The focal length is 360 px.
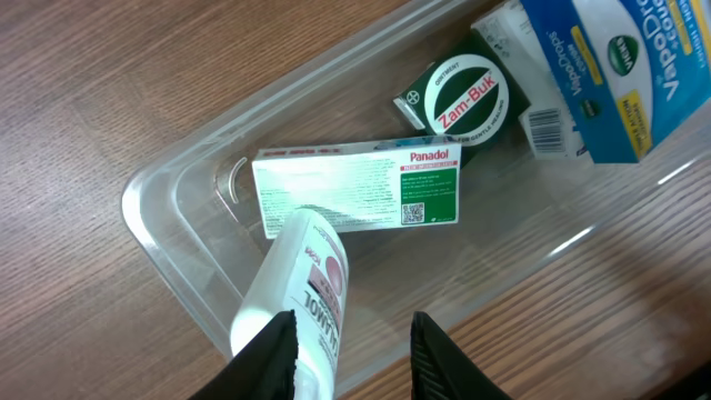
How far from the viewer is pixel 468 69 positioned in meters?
0.22

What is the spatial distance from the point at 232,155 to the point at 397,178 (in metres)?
0.11

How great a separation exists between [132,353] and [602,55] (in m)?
0.34

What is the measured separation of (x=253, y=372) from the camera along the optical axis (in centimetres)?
6.3

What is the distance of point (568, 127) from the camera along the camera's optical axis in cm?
21.7

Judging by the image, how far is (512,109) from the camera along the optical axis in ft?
0.75

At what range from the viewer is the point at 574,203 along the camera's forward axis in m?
0.29

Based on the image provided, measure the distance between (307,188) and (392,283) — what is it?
0.11 meters

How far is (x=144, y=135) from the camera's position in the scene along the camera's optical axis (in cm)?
22.5

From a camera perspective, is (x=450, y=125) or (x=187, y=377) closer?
(x=450, y=125)

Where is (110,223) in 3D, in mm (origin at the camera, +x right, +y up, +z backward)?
(-159, -15, -230)

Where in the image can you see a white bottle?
(306, 282)

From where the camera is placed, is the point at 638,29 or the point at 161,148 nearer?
the point at 638,29

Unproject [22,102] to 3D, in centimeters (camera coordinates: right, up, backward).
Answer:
(-19.7, 5.8, -21.1)

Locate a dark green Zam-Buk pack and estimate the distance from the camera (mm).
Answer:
(464,102), 219 mm

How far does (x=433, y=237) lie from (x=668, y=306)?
0.24 meters

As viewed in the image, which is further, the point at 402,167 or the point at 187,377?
the point at 187,377

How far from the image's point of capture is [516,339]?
301 millimetres

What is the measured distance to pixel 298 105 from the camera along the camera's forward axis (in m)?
0.24
